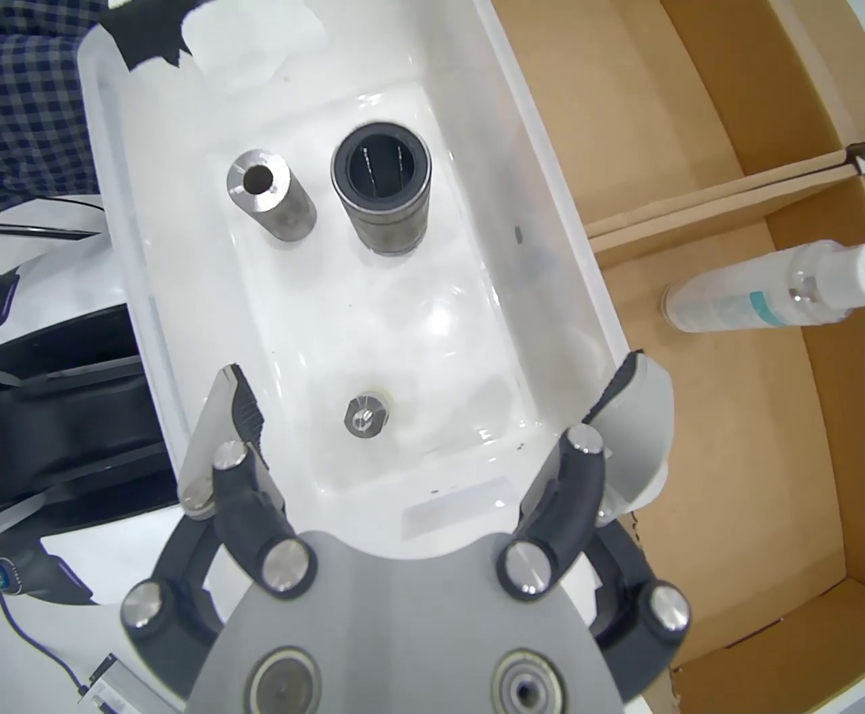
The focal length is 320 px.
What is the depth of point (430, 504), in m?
0.223
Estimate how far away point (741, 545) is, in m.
0.219
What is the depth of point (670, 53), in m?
0.228
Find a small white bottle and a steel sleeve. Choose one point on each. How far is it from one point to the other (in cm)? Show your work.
Small white bottle: pixel (755, 297), depth ≈ 15.4 cm
Steel sleeve: pixel (269, 198), depth ≈ 17.8 cm
Gap across the image ≈ 26.4 cm
Depth gap = 17.8 - 15.4 = 2.4 cm
Distance = √(gap across the image² + depth gap²) = √(26.4² + 2.4²) = 26.5 cm
